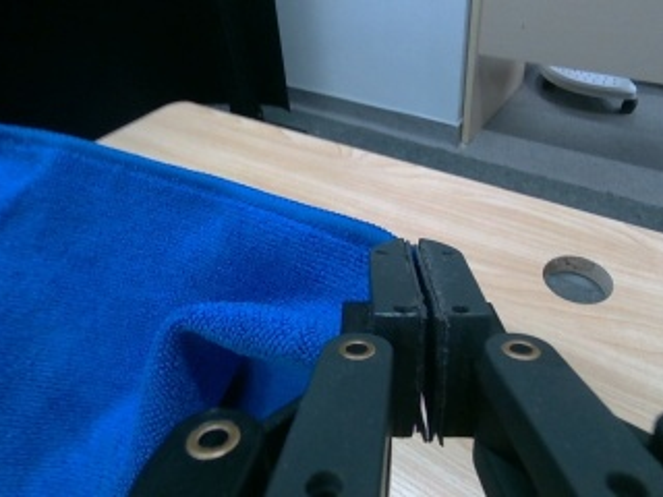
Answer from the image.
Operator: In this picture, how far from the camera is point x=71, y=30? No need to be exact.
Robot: 136 cm
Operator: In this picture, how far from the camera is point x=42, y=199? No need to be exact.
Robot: 18 cm
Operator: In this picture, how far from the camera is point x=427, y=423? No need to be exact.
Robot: 8 cm
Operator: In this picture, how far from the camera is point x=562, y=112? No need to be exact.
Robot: 165 cm
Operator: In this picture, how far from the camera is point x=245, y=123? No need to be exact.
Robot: 57 cm
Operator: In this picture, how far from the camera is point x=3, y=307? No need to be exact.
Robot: 20 cm
